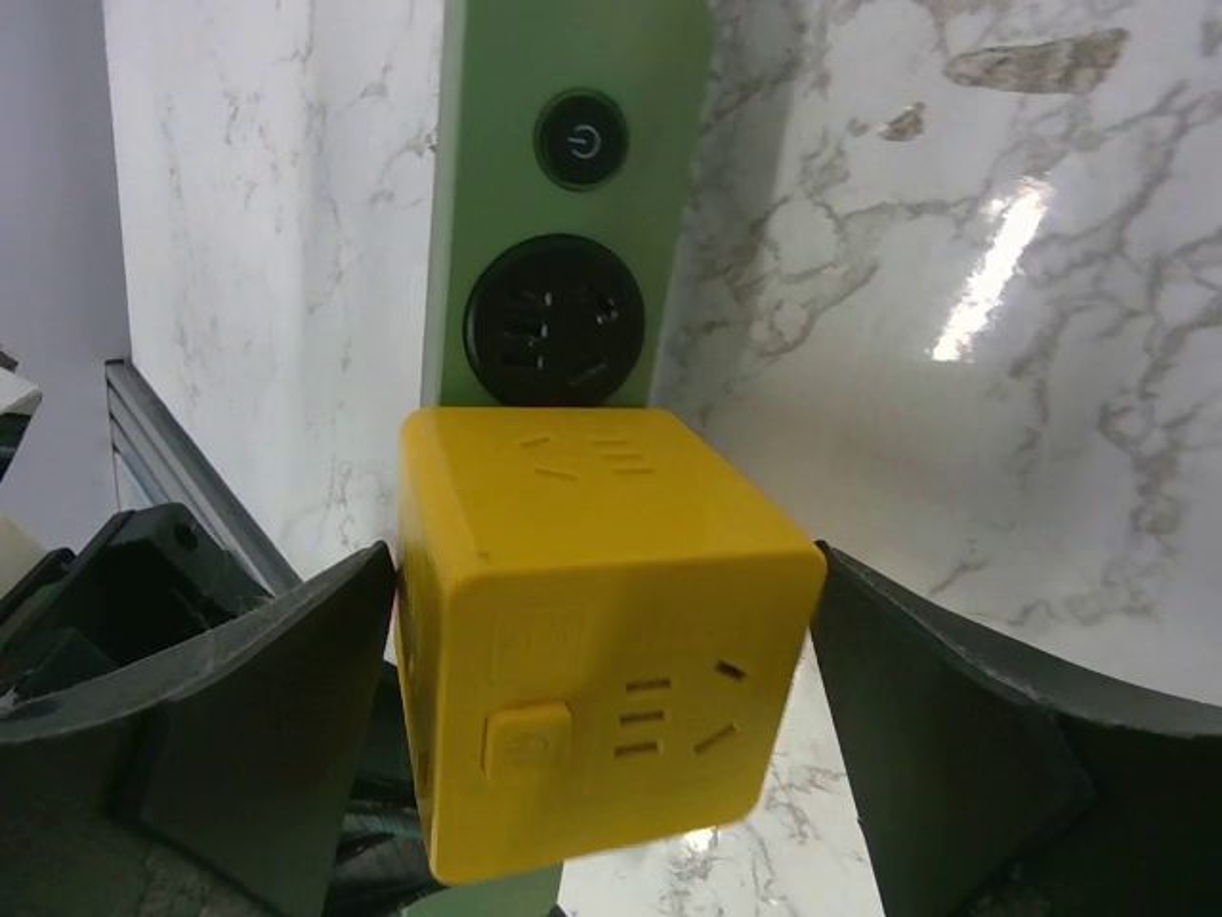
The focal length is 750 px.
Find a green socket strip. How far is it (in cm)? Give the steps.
Pixel: (569, 96)
Endpoints: (436, 193), (682, 209)
Apparent size = √((682 - 436)² + (209 - 193)²) = 247 px
Physical size ≈ 4.6 cm
Distance from the camera = focal length · physical size / apparent size = 750 · 4.6 / 247 = 14.0 cm
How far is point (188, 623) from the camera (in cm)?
19.2
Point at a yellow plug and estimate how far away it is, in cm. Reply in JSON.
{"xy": [600, 629], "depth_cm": 10.4}
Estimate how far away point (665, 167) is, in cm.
13.9
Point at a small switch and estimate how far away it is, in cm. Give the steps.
Pixel: (527, 736)
Endpoints: (485, 743), (568, 743)
Apparent size = 568 - 485 = 83 px
Physical size ≈ 1.2 cm
Distance from the camera = focal length · physical size / apparent size = 750 · 1.2 / 83 = 10.8 cm
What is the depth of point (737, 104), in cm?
15.9
